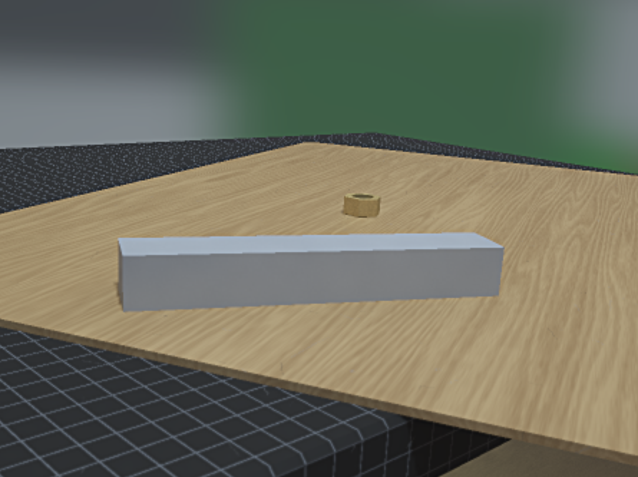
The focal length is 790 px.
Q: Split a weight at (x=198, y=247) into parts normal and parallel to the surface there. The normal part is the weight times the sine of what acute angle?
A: 89°.
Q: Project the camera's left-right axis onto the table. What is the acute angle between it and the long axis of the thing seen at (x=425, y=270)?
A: 17°.
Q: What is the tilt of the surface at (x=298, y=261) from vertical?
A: 0°.
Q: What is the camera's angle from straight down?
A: 76°.
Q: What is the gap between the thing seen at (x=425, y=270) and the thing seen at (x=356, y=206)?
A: 119 mm.
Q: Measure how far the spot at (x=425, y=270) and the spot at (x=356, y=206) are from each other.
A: 147 mm.
